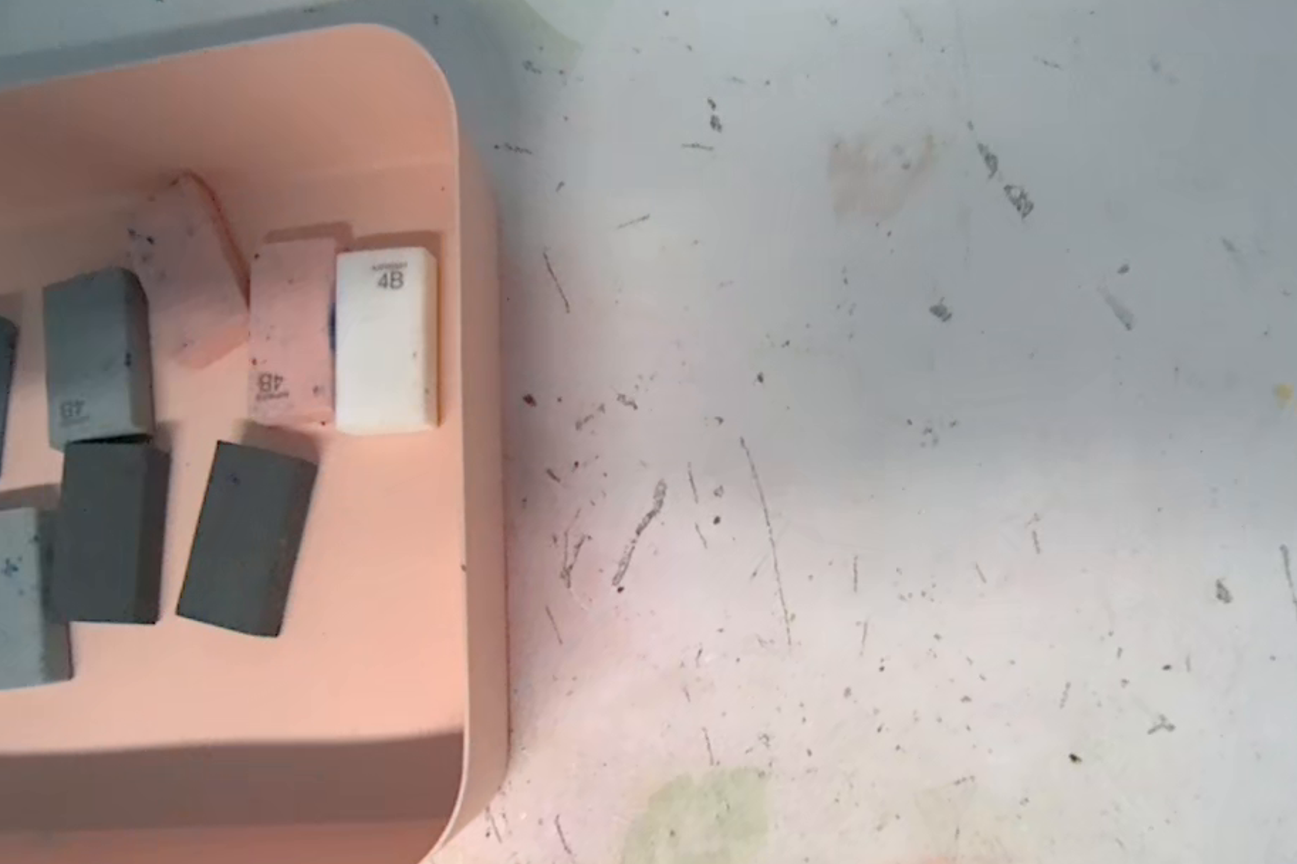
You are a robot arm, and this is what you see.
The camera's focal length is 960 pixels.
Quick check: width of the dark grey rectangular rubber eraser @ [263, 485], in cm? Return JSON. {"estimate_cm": 2.8}
